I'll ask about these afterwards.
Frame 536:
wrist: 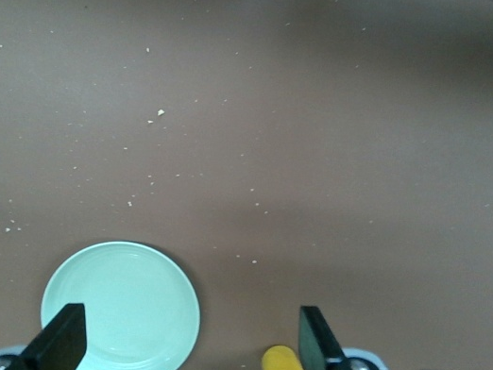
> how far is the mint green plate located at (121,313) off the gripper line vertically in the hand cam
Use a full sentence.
For the arm to point straight at the mint green plate located at (121,313), its up/down shift in the gripper's own frame is 0.153 metres down.
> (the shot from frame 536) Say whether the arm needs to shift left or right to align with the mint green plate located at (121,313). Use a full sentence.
In the photo, the mint green plate located at (121,313) is found to the left of the gripper.
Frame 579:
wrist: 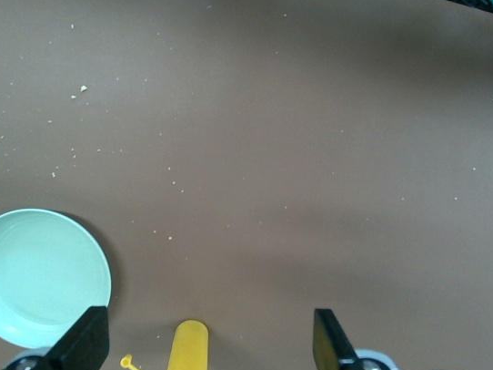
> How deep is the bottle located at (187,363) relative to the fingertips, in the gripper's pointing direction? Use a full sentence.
The along-axis distance from the fingertips to the bottle located at (187,363) works out to 0.228 metres.
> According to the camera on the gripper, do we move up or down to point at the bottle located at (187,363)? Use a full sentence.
Going by the hand-eye camera, the hand must shift toward the bottle located at (187,363) down.
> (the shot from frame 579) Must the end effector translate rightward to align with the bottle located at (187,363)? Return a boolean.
false
